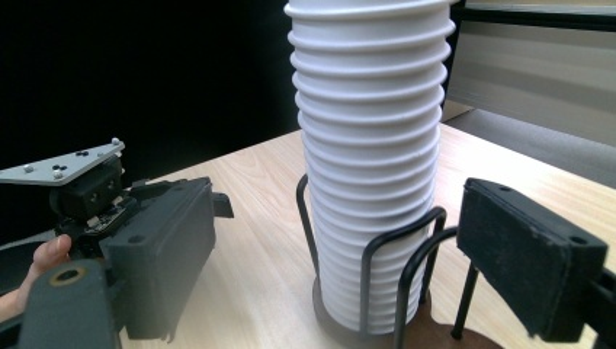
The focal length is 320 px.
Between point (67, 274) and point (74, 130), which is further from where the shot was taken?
Point (74, 130).
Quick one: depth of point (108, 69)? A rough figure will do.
Roughly 96 centimetres.
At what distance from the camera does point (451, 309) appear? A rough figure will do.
Roughly 28 centimetres.
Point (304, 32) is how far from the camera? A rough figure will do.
Roughly 15 centimetres.
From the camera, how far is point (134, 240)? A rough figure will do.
Roughly 7 centimetres.
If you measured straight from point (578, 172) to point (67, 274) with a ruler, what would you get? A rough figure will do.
Roughly 185 centimetres.
